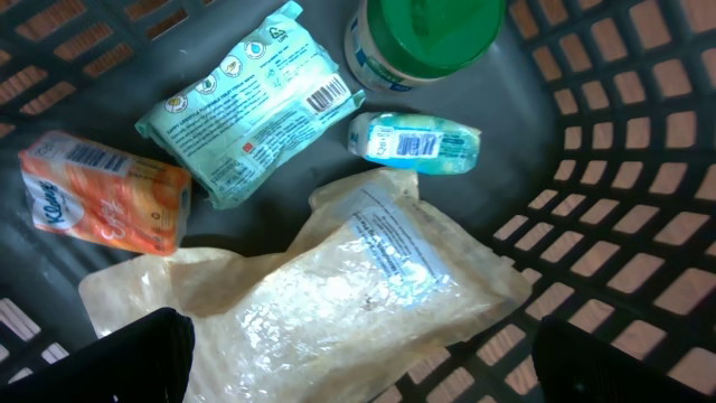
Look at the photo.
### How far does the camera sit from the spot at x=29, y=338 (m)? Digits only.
0.194

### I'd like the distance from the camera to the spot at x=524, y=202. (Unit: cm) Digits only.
28.1

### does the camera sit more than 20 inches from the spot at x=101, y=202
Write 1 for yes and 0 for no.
0

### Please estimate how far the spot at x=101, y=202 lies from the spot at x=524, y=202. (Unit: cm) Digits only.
27.8

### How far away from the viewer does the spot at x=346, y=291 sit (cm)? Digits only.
18.4

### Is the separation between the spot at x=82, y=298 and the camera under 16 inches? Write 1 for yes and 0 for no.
1

